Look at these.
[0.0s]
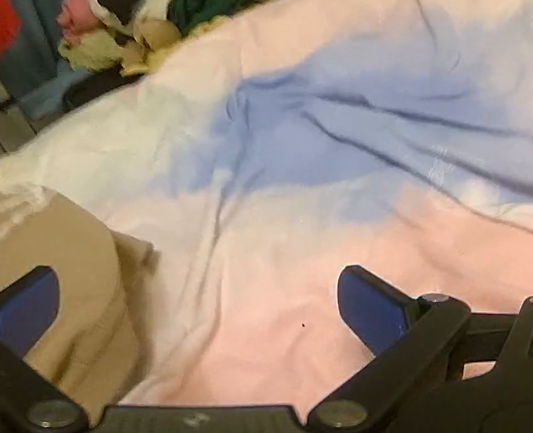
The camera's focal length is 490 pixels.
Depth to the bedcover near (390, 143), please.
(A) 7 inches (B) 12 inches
(B)
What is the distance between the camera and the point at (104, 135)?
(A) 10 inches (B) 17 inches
(B)
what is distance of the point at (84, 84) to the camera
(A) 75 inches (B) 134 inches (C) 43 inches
(C)
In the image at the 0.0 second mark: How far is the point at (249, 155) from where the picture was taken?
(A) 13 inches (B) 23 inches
(A)
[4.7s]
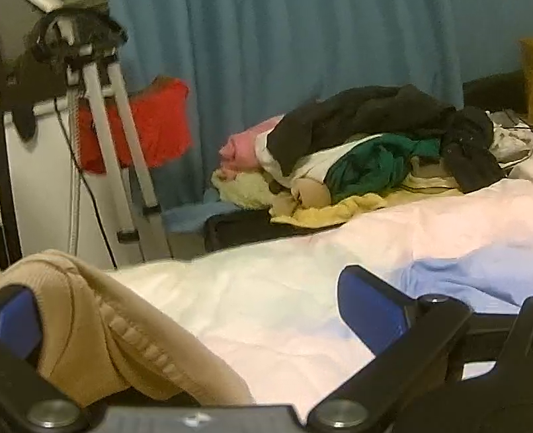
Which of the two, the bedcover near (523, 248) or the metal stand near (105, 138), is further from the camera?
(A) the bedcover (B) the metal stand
(B)
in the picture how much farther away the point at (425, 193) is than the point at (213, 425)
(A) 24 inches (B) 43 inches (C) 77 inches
(B)
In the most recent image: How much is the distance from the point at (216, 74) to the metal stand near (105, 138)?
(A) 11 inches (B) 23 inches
(B)
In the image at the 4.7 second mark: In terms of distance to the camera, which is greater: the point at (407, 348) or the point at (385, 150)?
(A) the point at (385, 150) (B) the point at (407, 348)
(A)
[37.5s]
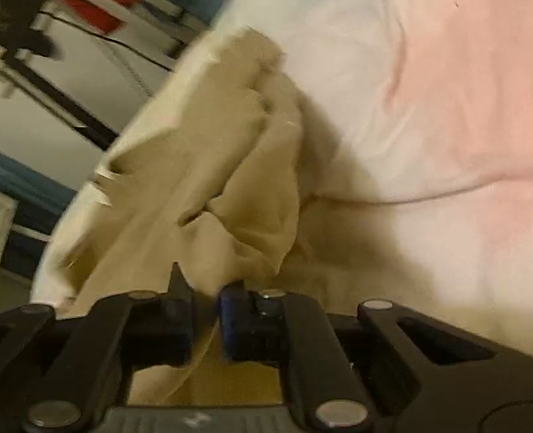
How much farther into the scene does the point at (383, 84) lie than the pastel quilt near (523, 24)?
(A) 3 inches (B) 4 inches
(A)
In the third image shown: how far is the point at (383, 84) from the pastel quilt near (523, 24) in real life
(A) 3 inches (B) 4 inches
(B)
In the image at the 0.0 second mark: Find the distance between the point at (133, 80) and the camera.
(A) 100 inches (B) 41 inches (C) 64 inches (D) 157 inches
(B)
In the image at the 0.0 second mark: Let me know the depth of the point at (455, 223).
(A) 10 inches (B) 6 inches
(A)
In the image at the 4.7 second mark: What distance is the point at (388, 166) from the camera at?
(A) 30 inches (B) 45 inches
(B)
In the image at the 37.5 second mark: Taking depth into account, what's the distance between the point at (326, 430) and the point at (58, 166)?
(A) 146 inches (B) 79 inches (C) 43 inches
(B)
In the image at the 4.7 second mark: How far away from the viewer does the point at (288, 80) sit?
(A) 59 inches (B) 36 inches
(A)
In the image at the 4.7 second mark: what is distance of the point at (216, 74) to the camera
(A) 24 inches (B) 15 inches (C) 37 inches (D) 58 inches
(D)
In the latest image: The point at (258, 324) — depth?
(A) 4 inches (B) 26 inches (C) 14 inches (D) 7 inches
(A)
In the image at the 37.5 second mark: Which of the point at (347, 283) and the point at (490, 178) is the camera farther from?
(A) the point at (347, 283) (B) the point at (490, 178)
(A)
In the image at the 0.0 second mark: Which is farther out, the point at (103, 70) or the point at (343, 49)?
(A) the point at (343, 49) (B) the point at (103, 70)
(B)
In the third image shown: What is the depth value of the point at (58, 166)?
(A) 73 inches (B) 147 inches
(A)
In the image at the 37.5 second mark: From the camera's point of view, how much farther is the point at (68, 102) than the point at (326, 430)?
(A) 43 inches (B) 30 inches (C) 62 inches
(A)
